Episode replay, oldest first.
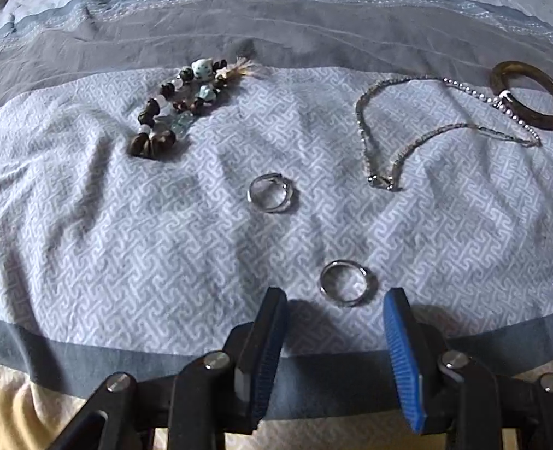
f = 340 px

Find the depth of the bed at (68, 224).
In camera coordinates, the bed at (68, 224) has a depth of 0.143 metres.
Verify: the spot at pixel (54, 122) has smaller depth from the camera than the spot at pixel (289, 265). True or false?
False.
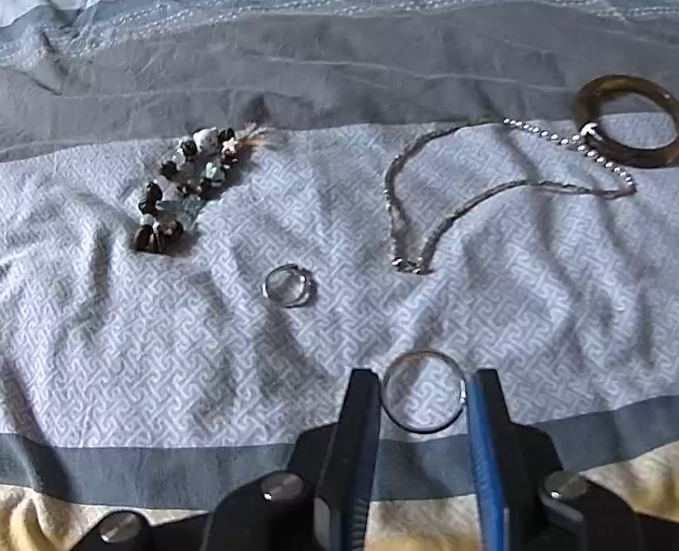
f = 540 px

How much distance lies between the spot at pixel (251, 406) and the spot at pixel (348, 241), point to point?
Going straight from the spot at pixel (251, 406) to the spot at pixel (348, 241) covers 0.089 metres.
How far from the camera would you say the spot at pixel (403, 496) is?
The depth of the spot at pixel (403, 496) is 0.180 metres.
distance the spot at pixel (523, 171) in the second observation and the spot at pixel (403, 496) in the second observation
The Euclidean distance from the spot at pixel (523, 171) in the second observation to the spot at pixel (403, 496) in the second observation measures 0.178 metres.
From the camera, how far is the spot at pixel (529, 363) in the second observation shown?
The spot at pixel (529, 363) in the second observation shown lies at roughly 0.208 metres from the camera.
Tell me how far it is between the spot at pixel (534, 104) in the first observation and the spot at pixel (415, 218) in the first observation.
The distance of the spot at pixel (534, 104) in the first observation from the spot at pixel (415, 218) in the first observation is about 0.173 metres.
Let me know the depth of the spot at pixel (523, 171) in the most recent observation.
From the lens, the spot at pixel (523, 171) in the most recent observation is about 0.268 metres away.
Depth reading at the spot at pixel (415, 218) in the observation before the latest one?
Seen from the camera, the spot at pixel (415, 218) in the observation before the latest one lies at a depth of 0.147 metres.
